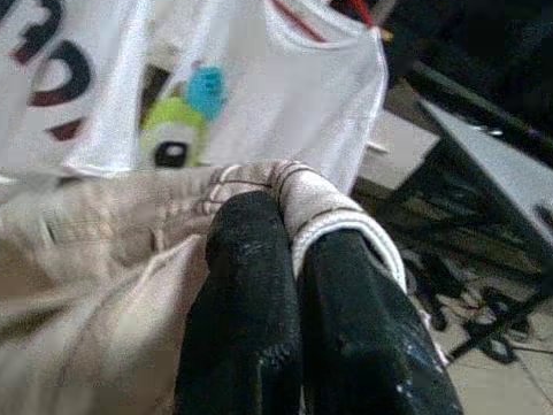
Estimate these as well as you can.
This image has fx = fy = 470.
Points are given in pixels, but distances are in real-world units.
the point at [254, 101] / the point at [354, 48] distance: 6.1 in
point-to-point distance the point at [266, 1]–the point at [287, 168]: 23.2 in
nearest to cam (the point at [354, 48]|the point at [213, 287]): the point at [213, 287]
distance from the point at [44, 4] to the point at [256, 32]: 10.8 in
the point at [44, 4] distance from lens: 19.0 in
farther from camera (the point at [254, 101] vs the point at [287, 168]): the point at [254, 101]
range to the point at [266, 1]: 24.6 in
